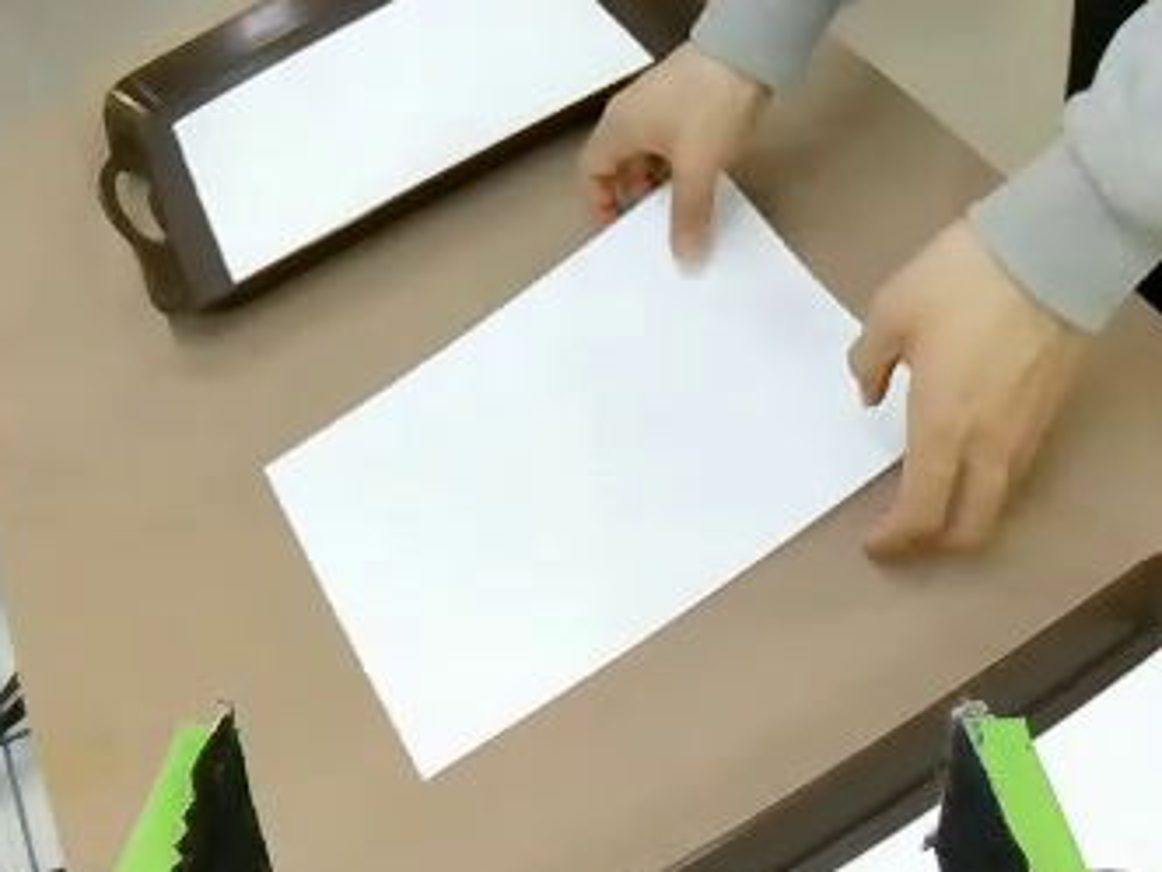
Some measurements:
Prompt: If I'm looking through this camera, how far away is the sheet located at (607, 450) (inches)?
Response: Somewhere near 24.4 inches.

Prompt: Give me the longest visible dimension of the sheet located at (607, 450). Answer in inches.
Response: I'd guess 11.6 inches.

